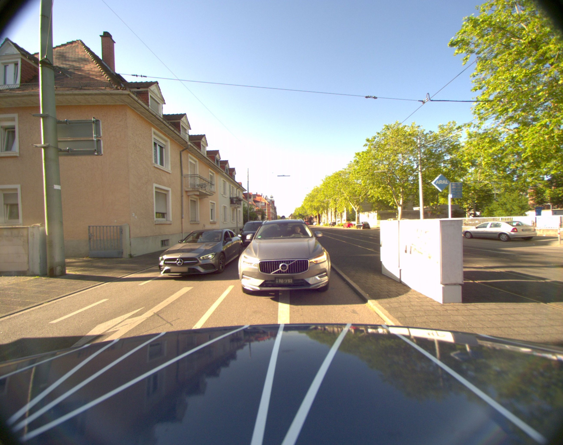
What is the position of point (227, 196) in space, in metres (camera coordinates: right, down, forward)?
(-7.06, -3.59, 25.11)

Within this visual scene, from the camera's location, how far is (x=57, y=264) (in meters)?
5.90

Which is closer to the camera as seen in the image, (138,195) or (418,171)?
(138,195)

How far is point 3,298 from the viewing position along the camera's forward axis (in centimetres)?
465

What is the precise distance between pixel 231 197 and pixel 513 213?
32.6 m

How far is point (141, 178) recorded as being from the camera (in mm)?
10148

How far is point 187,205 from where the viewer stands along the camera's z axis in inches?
583

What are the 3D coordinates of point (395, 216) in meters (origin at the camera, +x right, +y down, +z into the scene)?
(24.80, -1.87, 43.57)

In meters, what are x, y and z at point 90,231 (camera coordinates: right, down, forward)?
(-8.95, 0.33, 9.22)

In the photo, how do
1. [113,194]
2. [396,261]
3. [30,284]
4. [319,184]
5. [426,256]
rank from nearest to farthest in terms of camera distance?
[426,256], [396,261], [30,284], [113,194], [319,184]

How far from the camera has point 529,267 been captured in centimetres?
614

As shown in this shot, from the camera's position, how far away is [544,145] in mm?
11590

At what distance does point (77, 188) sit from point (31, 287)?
5.82 metres

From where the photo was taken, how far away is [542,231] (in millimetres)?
14883

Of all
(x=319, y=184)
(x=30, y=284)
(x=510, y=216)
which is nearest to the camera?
(x=30, y=284)

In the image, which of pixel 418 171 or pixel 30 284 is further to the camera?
pixel 418 171

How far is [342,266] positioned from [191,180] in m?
14.3

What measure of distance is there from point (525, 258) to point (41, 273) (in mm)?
16258

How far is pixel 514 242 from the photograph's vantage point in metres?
13.6

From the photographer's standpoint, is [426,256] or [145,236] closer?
[426,256]

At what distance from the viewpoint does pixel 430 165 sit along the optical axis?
26309 mm

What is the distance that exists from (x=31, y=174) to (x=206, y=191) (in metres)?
10.3

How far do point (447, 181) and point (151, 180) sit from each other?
1173 inches
